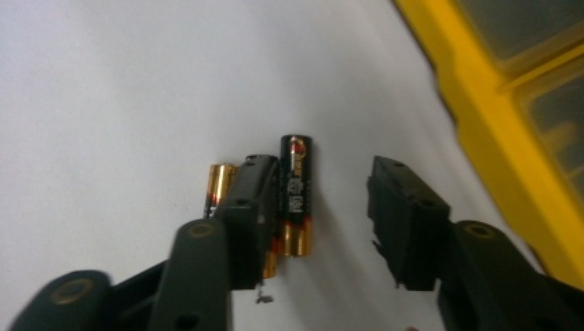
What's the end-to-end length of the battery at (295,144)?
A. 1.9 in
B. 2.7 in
A
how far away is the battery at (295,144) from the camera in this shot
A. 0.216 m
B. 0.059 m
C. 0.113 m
C
